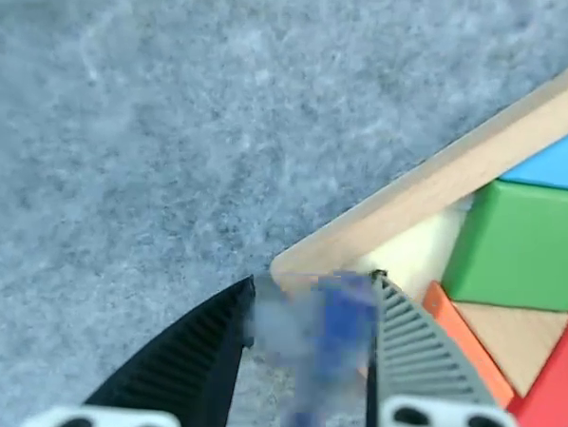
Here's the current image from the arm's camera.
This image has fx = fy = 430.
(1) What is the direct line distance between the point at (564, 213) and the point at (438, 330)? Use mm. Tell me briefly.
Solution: Close to 42 mm.
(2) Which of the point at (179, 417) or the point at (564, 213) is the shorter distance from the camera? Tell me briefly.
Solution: The point at (179, 417), I think.
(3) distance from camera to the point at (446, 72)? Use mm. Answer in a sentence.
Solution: The point at (446, 72) sits about 97 mm away.
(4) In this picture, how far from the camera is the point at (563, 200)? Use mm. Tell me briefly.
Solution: Approximately 102 mm.
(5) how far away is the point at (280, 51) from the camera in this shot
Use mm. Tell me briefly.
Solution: Around 96 mm.
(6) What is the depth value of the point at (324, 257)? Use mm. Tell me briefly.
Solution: Maybe 114 mm.
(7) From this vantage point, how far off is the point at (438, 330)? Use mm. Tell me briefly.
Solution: Looks like 97 mm.
